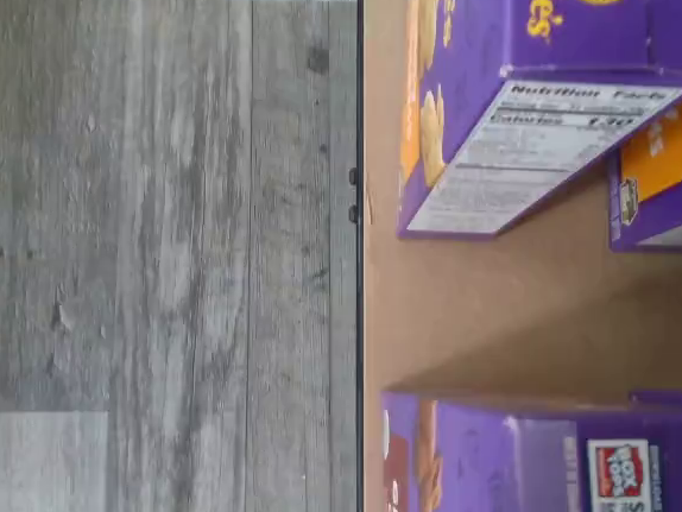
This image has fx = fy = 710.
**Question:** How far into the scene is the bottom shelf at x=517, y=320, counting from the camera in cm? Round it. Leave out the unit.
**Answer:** 35

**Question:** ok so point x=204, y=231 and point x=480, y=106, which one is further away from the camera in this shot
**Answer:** point x=204, y=231

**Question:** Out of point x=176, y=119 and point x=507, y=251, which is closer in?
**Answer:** point x=507, y=251

